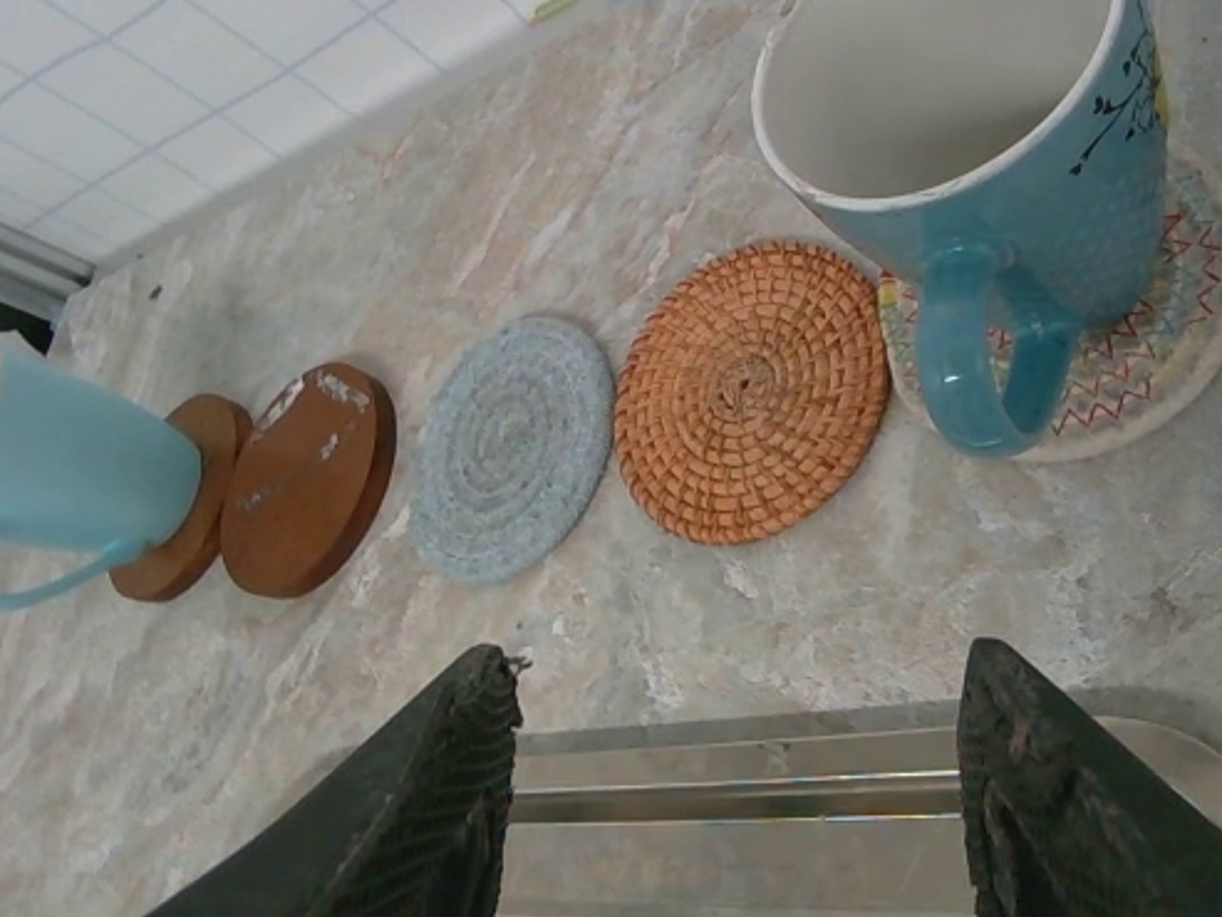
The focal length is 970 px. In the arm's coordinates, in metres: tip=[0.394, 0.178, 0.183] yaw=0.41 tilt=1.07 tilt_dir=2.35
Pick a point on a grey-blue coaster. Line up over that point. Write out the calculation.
Grey-blue coaster: at (516, 444)
Where the gripper would land: (1148, 798)
Gap right in the picture ≈ -0.204 m
Gap up in the picture ≈ 0.130 m
Picture right, in the arm's axes = (cos(yaw), sin(yaw)) = (cos(0.41), sin(0.41)) = (0.917, 0.399)
Picture up, in the arm's axes = (-sin(yaw), cos(yaw)) = (-0.399, 0.917)
Move = gap right * picture right + gap up * picture up = -0.204 * (0.917, 0.399) + 0.130 * (-0.399, 0.917) = (-0.239, 0.038) m
Target = tip + move = (0.394, 0.178) + (-0.239, 0.038) = (0.155, 0.216) m
Length of the move = sqrt((-0.239)^2 + 0.038^2) = 0.242 m
Lined up before moving (within 0.02 m)? 0.242 >= 0.02, so no
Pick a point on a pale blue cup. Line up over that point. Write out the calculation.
Pale blue cup: at (958, 90)
Where the gripper would land: (1148, 798)
Gap right in the picture ≈ 0.000 m
Gap up in the picture ≈ 0.161 m
Picture right, in the arm's axes = (cos(yaw), sin(yaw)) = (cos(0.41), sin(0.41)) = (0.917, 0.399)
Picture up, in the arm's axes = (-sin(yaw), cos(yaw)) = (-0.399, 0.917)
Move = gap right * picture right + gap up * picture up = 0.000 * (0.917, 0.399) + 0.161 * (-0.399, 0.917) = (-0.064, 0.148) m
Target = tip + move = (0.394, 0.178) + (-0.064, 0.148) = (0.330, 0.326) m
Length of the move = sqrt((-0.064)^2 + 0.148^2) = 0.161 m
Lined up before moving (within 0.02 m)? 0.161 >= 0.02, so no
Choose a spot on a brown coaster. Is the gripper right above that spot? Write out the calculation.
Brown coaster: at (752, 387)
Where the gripper would land: (1148, 798)
Gap right in the picture ≈ -0.099 m
Gap up in the picture ≈ 0.128 m
Picture right, in the arm's axes = (cos(yaw), sin(yaw)) = (cos(0.41), sin(0.41)) = (0.917, 0.399)
Picture up, in the arm's axes = (-sin(yaw), cos(yaw)) = (-0.399, 0.917)
Move = gap right * picture right + gap up * picture up = -0.099 * (0.917, 0.399) + 0.128 * (-0.399, 0.917) = (-0.142, 0.078) m
Target = tip + move = (0.394, 0.178) + (-0.142, 0.078) = (0.252, 0.256) m
Length of the move = sqrt((-0.142)^2 + 0.078^2) = 0.162 m
Lined up (within 0.02 m)? 0.162 >= 0.02, so no
